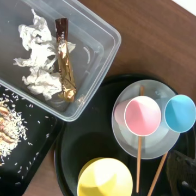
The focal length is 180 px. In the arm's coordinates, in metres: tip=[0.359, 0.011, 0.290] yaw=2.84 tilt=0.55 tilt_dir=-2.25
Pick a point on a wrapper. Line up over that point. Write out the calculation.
Wrapper: at (65, 71)
Where the gripper would land: (51, 121)
Gap right in the image: about 0.022 m
Gap up in the image: about 0.102 m
Image right, in the arm's axes = (cos(yaw), sin(yaw)) = (cos(2.84), sin(2.84)) = (-0.955, 0.297)
Image up, in the arm's axes = (-sin(yaw), cos(yaw)) = (-0.297, -0.955)
Move = gap right * image right + gap up * image up = 0.022 * (-0.955, 0.297) + 0.102 * (-0.297, -0.955) = (-0.051, -0.091) m
New position = tip + move = (0.359, 0.011) + (-0.051, -0.091) = (0.308, -0.080) m
Length of the move = sqrt((-0.051)^2 + (-0.091)^2) = 0.104 m
Lined up before the move (within 0.02 m)? 0.104 >= 0.02, so no
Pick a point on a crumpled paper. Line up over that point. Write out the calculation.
Crumpled paper: at (36, 81)
Where the gripper would land: (51, 121)
Gap right in the image: about -0.033 m
Gap up in the image: about 0.080 m
Image right, in the arm's axes = (cos(yaw), sin(yaw)) = (cos(2.84), sin(2.84)) = (-0.955, 0.297)
Image up, in the arm's axes = (-sin(yaw), cos(yaw)) = (-0.297, -0.955)
Move = gap right * image right + gap up * image up = -0.033 * (-0.955, 0.297) + 0.080 * (-0.297, -0.955) = (0.008, -0.086) m
New position = tip + move = (0.359, 0.011) + (0.008, -0.086) = (0.367, -0.075) m
Length of the move = sqrt(0.008^2 + (-0.086)^2) = 0.086 m
Lined up before the move (within 0.02 m)? 0.086 >= 0.02, so no
